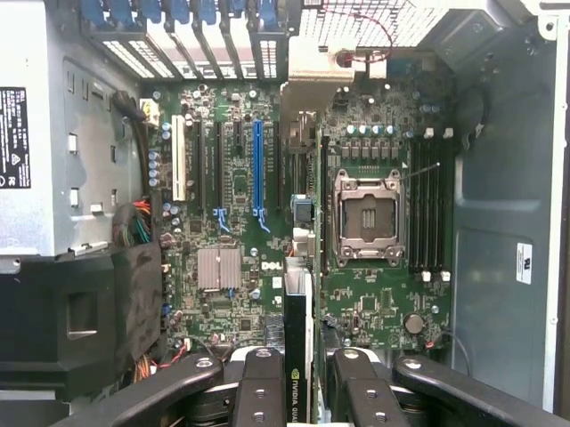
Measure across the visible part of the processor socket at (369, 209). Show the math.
True span: about 8.4 cm
Edges: (369, 178), (369, 258)
Span in pixels = 258 - 178 = 80 px
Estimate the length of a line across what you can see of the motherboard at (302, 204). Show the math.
True span: about 30.4 cm
Edges: (162, 206), (452, 203)
Span in pixels = sqrt((452 - 162)^2 + (206 - 203)^2) = 290 px
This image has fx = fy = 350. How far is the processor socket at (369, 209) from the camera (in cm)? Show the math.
Distance = focal length * true span / span in pixels = 350 * 8.4 / 80 = 36.8 cm
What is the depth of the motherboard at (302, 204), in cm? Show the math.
Distance = focal length * true span / span in pixels = 350 * 30.4 / 290 = 36.7 cm
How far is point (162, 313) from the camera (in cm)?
36.5
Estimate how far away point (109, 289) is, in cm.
25.4
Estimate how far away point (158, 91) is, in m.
0.36
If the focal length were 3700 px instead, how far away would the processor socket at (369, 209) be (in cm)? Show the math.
Distance = focal length * true span / span in pixels = 3700 * 8.4 / 80 = 388.5 cm
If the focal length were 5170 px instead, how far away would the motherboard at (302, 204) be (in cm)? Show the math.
Distance = focal length * true span / span in pixels = 5170 * 30.4 / 290 = 542.0 cm
